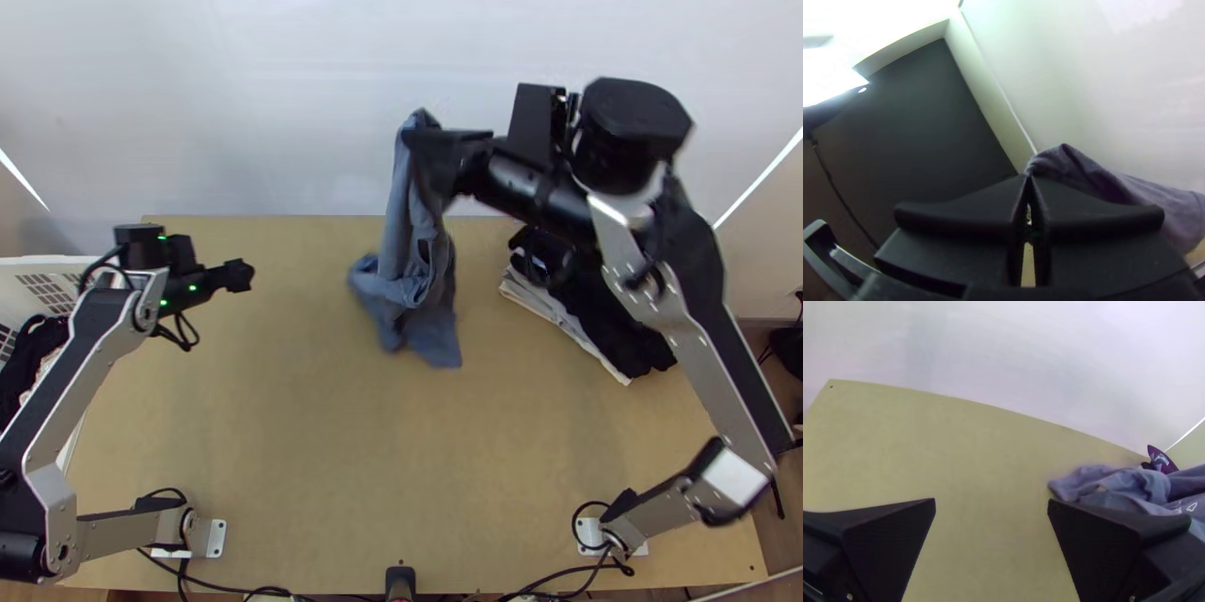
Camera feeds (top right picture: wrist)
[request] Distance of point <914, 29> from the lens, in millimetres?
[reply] The depth is 1047 mm.
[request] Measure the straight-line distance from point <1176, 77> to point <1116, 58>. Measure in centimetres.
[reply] Straight line: 19.3 cm.
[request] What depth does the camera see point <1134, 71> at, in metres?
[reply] Point <1134, 71> sits about 0.419 m away.
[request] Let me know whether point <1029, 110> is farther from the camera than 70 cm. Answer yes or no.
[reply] yes
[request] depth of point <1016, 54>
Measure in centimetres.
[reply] Looks like 82.2 cm.
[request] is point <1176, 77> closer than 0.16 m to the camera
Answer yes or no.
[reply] no
